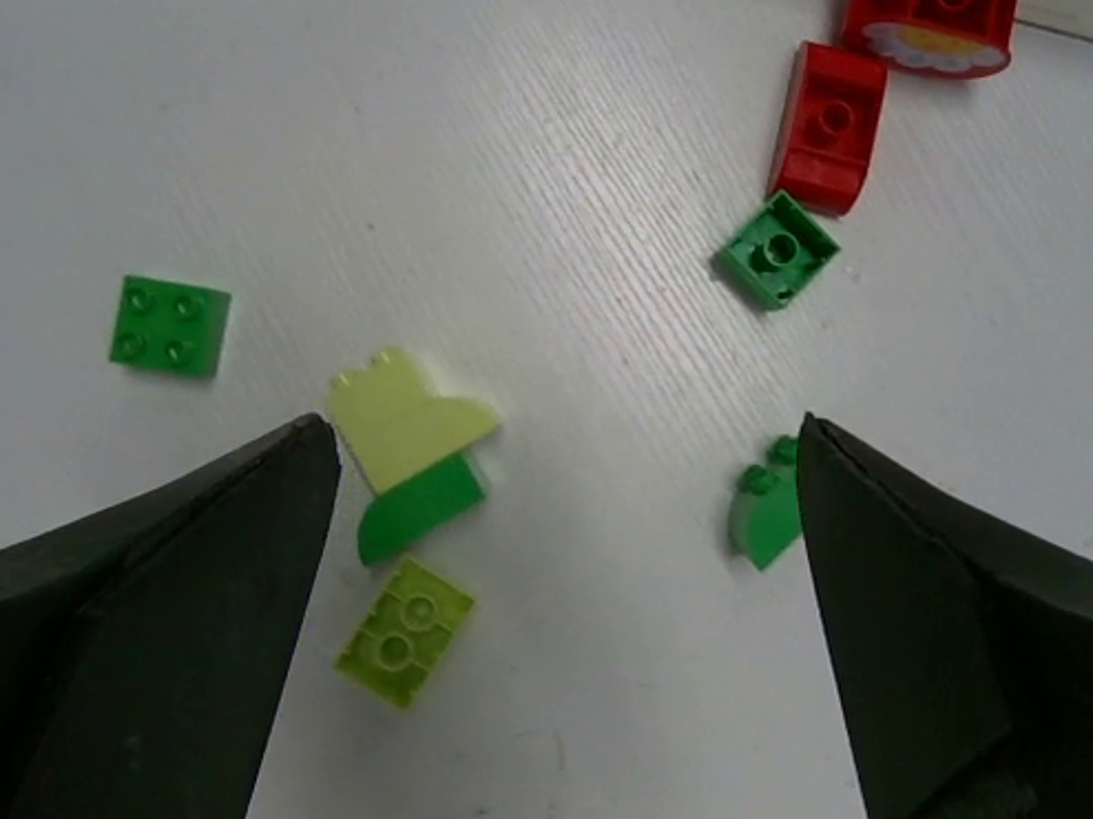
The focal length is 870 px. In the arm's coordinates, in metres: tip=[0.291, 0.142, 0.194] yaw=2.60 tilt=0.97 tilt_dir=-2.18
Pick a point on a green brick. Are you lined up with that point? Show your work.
Green brick: pixel (171, 326)
Spot straight below the gripper: (542, 422)
Gap right in the image ~ -0.132 m
Gap up in the image ~ 0.033 m
Image right, in the arm's axes = (cos(yaw), sin(yaw)) = (cos(2.60), sin(2.60)) = (-0.857, 0.516)
Image up, in the arm's axes = (-sin(yaw), cos(yaw)) = (-0.516, -0.857)
Move = gap right * image right + gap up * image up = -0.132 * (-0.857, 0.516) + 0.033 * (-0.516, -0.857) = (0.096, -0.096) m
Goal = tip + move = (0.291, 0.142) + (0.096, -0.096) = (0.387, 0.046) m
Distance to move = sqrt(0.096**2 + (-0.096)**2) = 0.136 m
Lined up (within 0.02 m)? 0.136 >= 0.02, so no
